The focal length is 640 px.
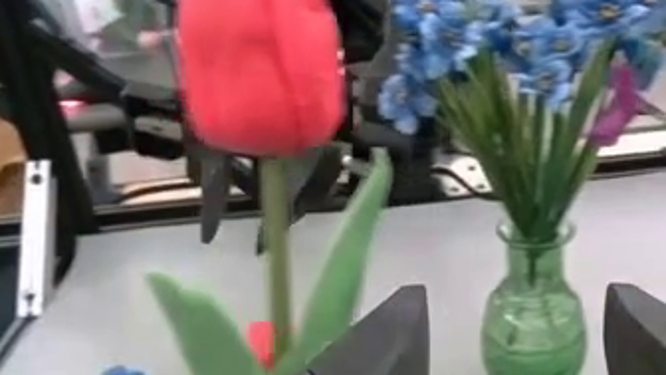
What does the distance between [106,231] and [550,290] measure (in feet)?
1.689

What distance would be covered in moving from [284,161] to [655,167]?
745mm

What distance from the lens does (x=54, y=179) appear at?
68.9 centimetres

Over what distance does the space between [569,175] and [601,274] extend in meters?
0.249

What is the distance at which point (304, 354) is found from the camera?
14.9 centimetres

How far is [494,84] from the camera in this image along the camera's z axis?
35.3 cm

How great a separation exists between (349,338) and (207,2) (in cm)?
7.9

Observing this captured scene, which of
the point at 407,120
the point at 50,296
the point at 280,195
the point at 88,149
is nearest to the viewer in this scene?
the point at 280,195

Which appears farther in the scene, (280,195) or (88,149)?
(88,149)

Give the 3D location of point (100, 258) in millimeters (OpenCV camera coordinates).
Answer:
(-229, 73, 697)

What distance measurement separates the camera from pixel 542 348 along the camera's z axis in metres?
0.403

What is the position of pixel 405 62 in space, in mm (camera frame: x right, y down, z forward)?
(40, -68, 350)

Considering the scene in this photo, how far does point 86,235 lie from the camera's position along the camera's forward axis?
2.406 ft

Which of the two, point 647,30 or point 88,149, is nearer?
point 647,30

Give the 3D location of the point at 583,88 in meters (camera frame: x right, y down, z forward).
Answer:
(0.131, -0.053, 0.320)

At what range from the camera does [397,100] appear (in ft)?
1.201

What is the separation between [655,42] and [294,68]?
248mm

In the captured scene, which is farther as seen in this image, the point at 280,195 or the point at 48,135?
the point at 48,135

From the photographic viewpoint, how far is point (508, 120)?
1.193ft

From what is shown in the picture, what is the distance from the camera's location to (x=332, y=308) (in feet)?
0.495

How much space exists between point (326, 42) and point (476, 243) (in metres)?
0.538

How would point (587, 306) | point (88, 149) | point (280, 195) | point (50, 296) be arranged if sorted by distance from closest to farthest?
1. point (280, 195)
2. point (587, 306)
3. point (50, 296)
4. point (88, 149)

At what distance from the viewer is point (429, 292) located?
1.895 ft
